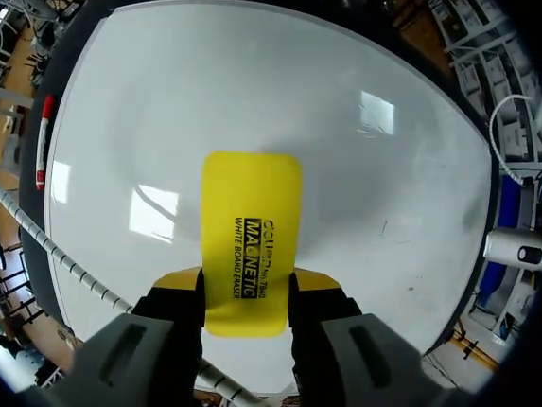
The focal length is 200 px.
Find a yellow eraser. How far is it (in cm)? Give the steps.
Position in the image: (252, 189)
Endpoints: (201, 244), (296, 244)
Span in the image = 296 - 201 = 95 px
Actual span ≈ 4.8 cm
Distance = focal length × actual span / span in the image = 200 × 4.8 / 95 = 10.1 cm
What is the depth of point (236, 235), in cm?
9.5
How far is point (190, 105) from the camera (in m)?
0.180
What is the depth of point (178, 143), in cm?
18.1
